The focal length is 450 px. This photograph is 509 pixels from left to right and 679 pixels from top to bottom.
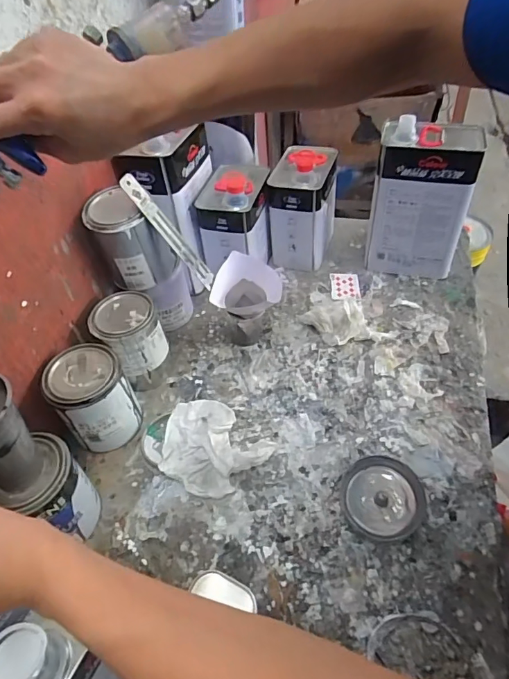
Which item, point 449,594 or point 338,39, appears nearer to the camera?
point 338,39

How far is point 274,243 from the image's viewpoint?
91.4 cm

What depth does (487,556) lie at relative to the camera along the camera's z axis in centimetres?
54.8

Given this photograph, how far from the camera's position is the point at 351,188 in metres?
1.327

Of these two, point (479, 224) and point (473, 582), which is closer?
point (473, 582)

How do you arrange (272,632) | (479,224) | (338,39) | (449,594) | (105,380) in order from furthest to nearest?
(479,224) → (105,380) → (449,594) → (338,39) → (272,632)

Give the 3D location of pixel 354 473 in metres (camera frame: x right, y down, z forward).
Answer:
(0.132, 0.178, 0.593)

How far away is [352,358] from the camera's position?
2.513ft

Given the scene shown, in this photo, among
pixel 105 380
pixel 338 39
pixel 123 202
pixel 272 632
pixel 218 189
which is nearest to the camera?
pixel 272 632

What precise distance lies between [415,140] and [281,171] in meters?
0.258

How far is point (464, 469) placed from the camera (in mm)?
621

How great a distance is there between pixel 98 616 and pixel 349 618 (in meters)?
0.366

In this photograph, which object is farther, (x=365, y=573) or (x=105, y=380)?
(x=105, y=380)

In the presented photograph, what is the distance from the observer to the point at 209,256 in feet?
2.836

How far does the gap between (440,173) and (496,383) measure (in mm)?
1289

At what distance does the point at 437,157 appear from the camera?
2.407 feet

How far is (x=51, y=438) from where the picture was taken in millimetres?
553

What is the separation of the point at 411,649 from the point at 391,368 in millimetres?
392

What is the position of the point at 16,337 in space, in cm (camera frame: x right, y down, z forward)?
(-31.2, -0.3, 58.5)

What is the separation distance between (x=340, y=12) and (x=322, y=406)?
510 mm

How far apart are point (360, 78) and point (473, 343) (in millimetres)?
562

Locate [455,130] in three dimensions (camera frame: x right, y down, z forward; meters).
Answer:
(0.351, -0.364, 0.778)

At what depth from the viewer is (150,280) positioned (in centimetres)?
73.8
